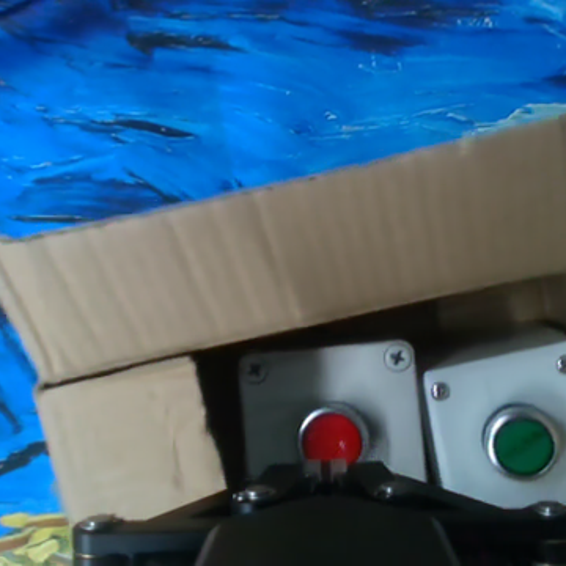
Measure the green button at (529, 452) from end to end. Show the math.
True span ≈ 2.4 cm
Endpoints: (503, 426), (545, 468)
Apparent span = √((545 − 503)² + (468 − 426)²) = 59 px
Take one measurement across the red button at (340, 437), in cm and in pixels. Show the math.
True span ≈ 2.4 cm
Endpoints: (302, 434), (362, 439)
Apparent span = √((362 − 302)² + (439 − 434)²) = 60 px
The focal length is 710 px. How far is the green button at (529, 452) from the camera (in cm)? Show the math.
Depth = focal length × true span / apparent span = 710 × 2.4 / 59 = 28.9 cm
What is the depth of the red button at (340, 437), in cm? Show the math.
Depth = focal length × true span / apparent span = 710 × 2.4 / 60 = 28.4 cm
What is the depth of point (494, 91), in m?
0.378
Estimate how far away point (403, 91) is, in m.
0.380
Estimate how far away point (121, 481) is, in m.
0.243
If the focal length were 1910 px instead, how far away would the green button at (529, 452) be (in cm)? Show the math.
Depth = focal length × true span / apparent span = 1910 × 2.4 / 59 = 77.7 cm
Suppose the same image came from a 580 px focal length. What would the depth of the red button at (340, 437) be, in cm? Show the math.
Depth = focal length × true span / apparent span = 580 × 2.4 / 60 = 23.2 cm
